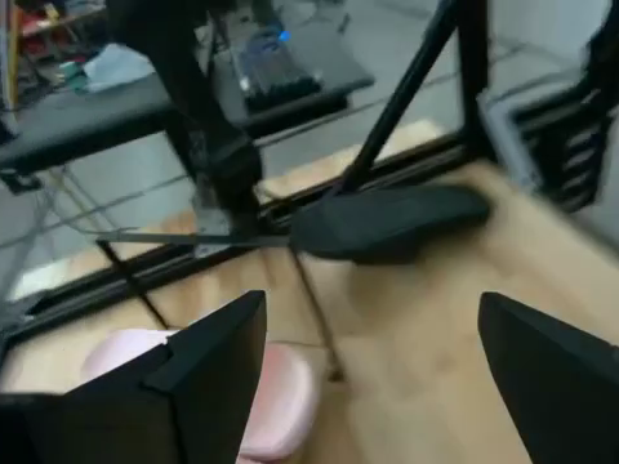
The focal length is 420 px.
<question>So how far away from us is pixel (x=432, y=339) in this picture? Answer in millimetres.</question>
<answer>Approximately 416 millimetres.</answer>
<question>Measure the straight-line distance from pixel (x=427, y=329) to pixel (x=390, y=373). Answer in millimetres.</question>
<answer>Straight line: 63 millimetres.</answer>
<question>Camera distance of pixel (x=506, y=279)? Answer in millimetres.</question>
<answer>About 445 millimetres.</answer>
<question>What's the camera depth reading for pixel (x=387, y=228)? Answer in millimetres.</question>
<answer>Approximately 454 millimetres.</answer>
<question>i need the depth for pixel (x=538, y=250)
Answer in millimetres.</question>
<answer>Roughly 461 millimetres from the viewpoint.</answer>
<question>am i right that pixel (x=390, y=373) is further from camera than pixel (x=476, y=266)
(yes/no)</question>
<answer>No.</answer>
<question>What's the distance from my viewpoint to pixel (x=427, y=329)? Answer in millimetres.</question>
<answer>That's 427 millimetres.</answer>
